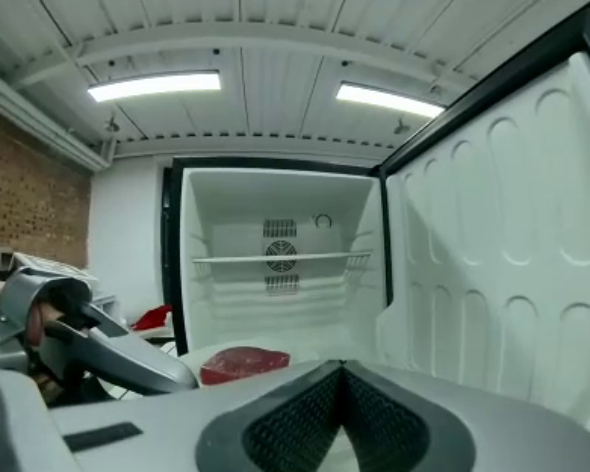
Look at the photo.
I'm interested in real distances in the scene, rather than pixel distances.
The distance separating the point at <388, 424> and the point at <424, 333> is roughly 29 cm.
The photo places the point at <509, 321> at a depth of 15 cm.
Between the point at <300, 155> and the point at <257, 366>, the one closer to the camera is the point at <257, 366>.
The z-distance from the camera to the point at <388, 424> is 6 cm.
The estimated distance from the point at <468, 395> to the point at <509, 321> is 17 cm.
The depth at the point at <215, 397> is 7 cm.
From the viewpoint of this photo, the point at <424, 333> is 29 cm away.
